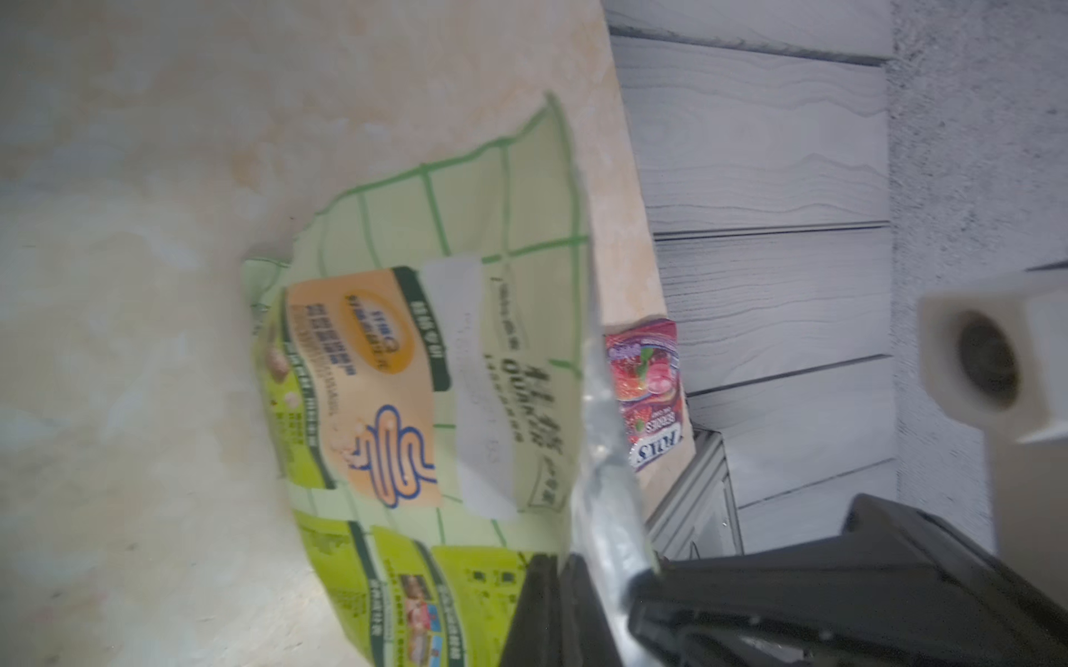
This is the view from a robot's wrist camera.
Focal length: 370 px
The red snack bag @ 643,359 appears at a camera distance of 15 inches.
